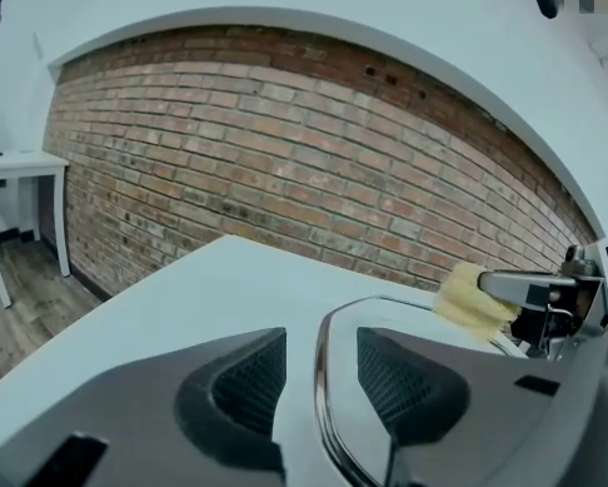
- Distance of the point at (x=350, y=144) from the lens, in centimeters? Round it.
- Maybe 53 cm.
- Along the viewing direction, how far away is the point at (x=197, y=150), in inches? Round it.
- Close to 23 in.
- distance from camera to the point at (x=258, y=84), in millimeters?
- It's 507 mm away.
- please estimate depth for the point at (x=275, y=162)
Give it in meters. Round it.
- Looks like 0.57 m.
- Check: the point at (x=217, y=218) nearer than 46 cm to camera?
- no
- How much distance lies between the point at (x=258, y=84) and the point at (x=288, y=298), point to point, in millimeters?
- Close to 657 mm.
